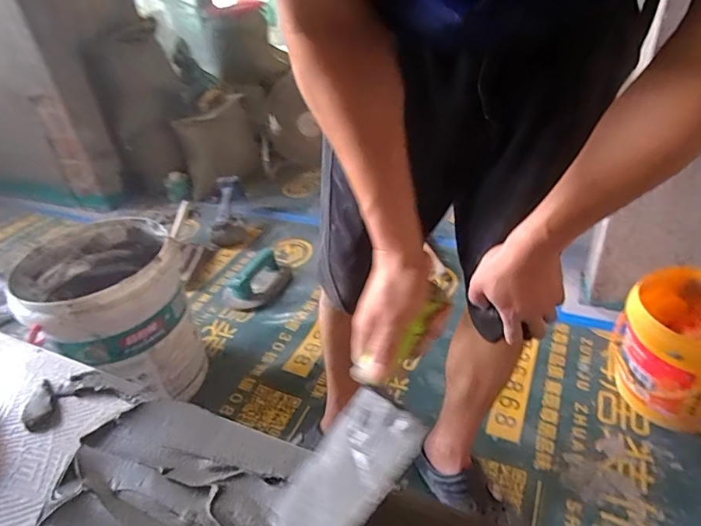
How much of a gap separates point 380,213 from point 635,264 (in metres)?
0.92

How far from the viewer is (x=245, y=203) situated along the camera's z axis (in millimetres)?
1866

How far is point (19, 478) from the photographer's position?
56.5cm

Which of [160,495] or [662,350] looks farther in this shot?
[662,350]

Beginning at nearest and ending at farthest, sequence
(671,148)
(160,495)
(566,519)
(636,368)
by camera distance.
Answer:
1. (671,148)
2. (160,495)
3. (566,519)
4. (636,368)

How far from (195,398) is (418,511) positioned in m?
0.75

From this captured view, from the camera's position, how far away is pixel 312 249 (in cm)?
153.2

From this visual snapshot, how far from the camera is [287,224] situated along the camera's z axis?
1.67 metres

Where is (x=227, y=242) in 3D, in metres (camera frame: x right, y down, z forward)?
(-0.424, -0.072, 1.612)

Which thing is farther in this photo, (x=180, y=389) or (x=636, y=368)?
(x=180, y=389)

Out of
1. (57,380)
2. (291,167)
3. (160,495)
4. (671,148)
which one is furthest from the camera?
(291,167)

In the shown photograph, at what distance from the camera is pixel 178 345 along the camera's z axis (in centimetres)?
102.0

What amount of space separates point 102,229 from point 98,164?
93.1 cm

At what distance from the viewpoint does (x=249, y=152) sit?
1.98 metres

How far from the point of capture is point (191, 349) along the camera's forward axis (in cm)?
107.9

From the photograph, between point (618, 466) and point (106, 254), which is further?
point (106, 254)

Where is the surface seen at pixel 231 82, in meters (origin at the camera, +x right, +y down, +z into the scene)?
(-0.555, -0.845, 2.177)

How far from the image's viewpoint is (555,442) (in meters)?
0.90

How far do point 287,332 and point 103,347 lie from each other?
0.45 meters

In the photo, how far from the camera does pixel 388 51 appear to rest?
16.15 inches

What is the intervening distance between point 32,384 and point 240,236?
997mm

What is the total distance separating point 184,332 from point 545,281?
0.80m

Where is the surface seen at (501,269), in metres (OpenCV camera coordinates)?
(0.172, 0.007, 0.523)
